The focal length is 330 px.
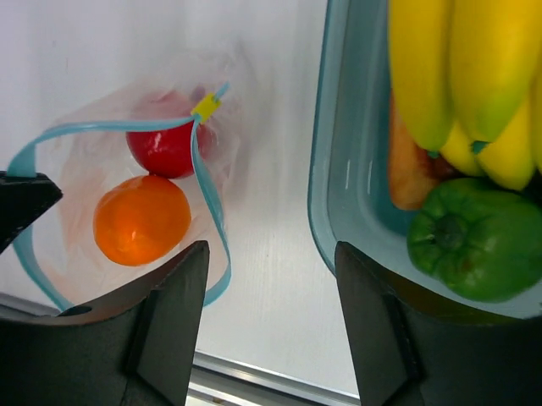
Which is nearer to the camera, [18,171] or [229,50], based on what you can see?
[18,171]

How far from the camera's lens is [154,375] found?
0.08m

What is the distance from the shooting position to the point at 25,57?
403 millimetres

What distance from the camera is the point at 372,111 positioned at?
0.28 metres

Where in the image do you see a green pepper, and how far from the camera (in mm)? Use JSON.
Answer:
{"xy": [471, 241], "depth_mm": 197}

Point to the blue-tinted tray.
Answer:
(340, 186)

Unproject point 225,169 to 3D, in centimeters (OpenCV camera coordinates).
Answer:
(-4.9, -3.8, 33.7)

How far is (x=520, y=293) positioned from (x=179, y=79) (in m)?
0.34

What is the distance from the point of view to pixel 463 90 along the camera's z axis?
15.0 centimetres

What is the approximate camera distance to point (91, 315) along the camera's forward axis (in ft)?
0.23

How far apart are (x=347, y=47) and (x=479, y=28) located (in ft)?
0.30

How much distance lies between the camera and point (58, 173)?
1.346ft

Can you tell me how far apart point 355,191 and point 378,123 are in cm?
6.1

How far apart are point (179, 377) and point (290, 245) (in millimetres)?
226

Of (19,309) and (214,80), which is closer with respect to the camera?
(214,80)

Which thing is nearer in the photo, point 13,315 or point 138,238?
point 138,238

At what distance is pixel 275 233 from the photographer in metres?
0.33

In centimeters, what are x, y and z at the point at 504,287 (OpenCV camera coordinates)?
(13.5, 4.8, 19.3)

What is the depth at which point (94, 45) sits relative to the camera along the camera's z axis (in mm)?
367
